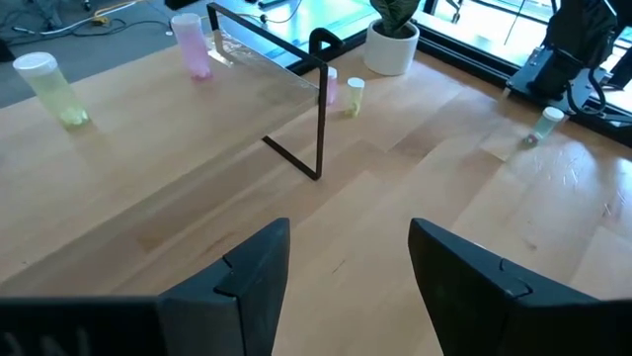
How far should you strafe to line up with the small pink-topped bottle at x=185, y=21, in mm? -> It's 143 millimeters to the left.
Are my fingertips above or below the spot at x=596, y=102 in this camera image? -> In the camera image, the fingertips are below the spot at x=596, y=102.
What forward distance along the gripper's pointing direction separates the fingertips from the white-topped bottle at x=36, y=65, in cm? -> Looks like 17.4 centimeters.
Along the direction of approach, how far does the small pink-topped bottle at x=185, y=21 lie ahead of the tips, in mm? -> Something like 251 millimeters.
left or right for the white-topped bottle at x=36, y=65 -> Left, that's it.
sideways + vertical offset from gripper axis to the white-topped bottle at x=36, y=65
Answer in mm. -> Move the gripper 238 millimeters to the left and 56 millimeters up.
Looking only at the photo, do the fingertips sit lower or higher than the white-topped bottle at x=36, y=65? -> The fingertips are lower in the photo.
